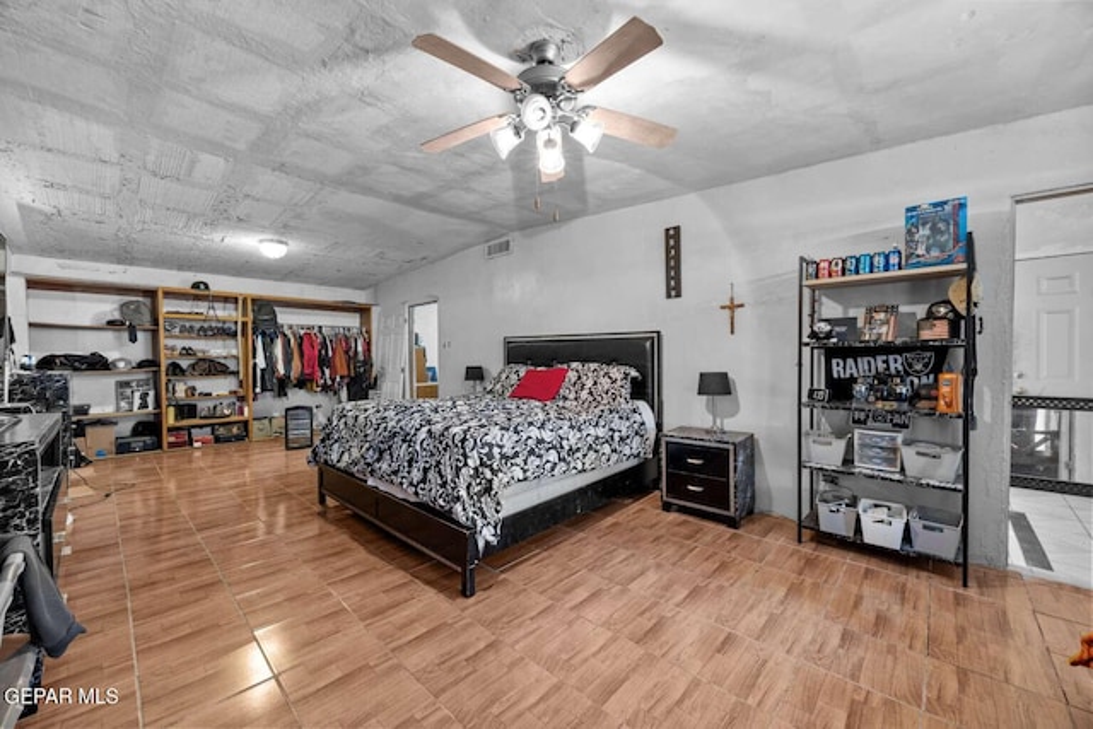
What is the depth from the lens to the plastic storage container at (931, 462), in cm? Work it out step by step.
Edge pixels: (901, 456), (961, 467)
Real size across the view ≈ 33.4 cm
Size in pixels = √((961 − 901)² + (467 − 456)²) = 61 px
Focal length ≈ 450 px
Depth = focal length × real size / size in pixels = 450 × 33.4 / 61 = 246.4 cm
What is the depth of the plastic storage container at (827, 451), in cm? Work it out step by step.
Edge pixels: (804, 449), (847, 449)
Real size across the view ≈ 26.6 cm
Size in pixels = 847 − 804 = 43 px
Depth = focal length × real size / size in pixels = 450 × 26.6 / 43 = 278.4 cm
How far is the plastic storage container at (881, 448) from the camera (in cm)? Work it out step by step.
Edge pixels: (853, 450), (901, 450)
Real size across the view ≈ 27.8 cm
Size in pixels = 901 − 853 = 48 px
Depth = focal length × real size / size in pixels = 450 × 27.8 / 48 = 260.6 cm
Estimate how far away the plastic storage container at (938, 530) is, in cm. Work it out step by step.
Edge pixels: (936, 508), (936, 558)
Real size across the view ≈ 27.4 cm
Size in pixels = 558 − 508 = 50 px
Depth = focal length × real size / size in pixels = 450 × 27.4 / 50 = 246.6 cm
